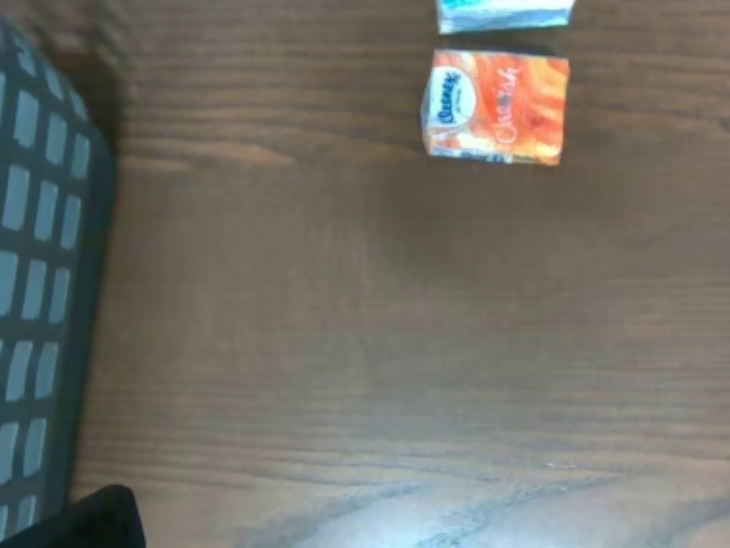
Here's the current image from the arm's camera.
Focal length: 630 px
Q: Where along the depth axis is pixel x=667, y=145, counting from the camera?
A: 13.2 inches
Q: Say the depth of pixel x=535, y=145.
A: 12.6 inches
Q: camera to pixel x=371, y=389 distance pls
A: 13.4 inches
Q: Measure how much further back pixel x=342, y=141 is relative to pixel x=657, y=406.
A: 2.0 inches
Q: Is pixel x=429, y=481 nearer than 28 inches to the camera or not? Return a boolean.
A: true
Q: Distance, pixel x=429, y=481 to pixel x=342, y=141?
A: 7.7 inches
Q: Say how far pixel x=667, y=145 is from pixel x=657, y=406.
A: 5.7 inches
